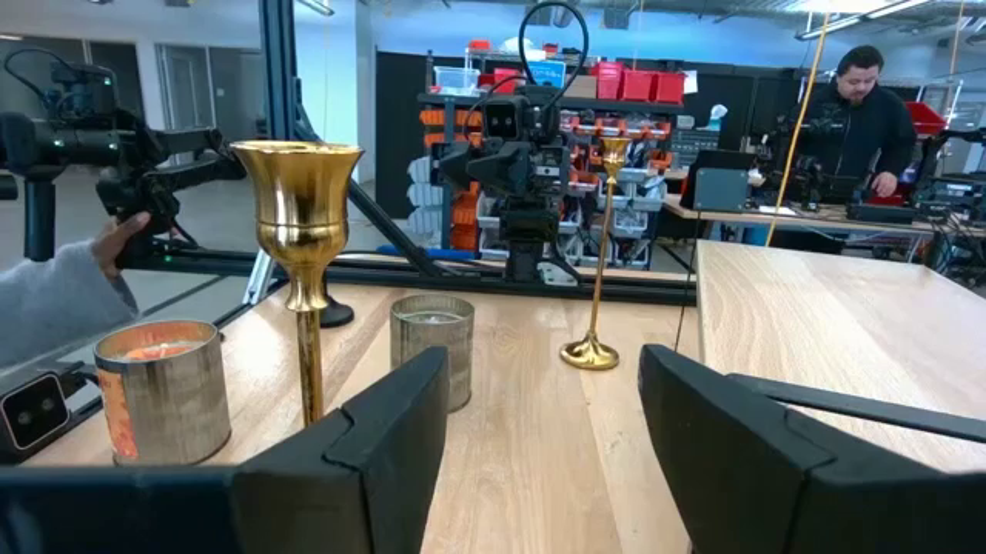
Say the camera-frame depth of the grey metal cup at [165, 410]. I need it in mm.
345 mm
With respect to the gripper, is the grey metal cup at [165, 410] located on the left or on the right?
left
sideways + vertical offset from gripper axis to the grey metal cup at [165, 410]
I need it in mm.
left 239 mm and down 151 mm
